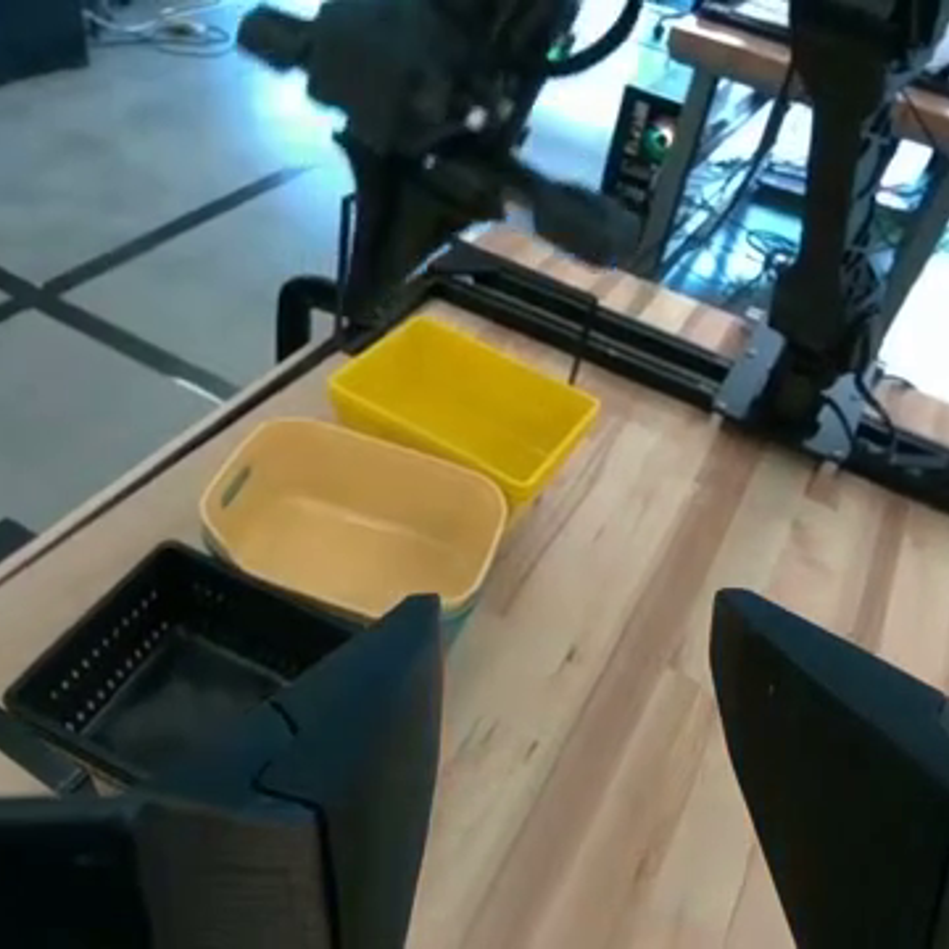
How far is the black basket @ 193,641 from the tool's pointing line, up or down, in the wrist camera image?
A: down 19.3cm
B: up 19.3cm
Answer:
A
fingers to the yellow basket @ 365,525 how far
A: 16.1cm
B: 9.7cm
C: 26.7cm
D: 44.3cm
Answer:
D
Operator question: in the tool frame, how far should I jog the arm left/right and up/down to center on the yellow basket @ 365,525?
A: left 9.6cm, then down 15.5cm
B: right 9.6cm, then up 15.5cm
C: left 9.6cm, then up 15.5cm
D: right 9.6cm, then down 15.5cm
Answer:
A
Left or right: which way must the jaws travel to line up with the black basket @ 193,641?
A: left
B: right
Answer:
A
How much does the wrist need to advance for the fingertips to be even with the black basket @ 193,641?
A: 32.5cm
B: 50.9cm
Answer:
A
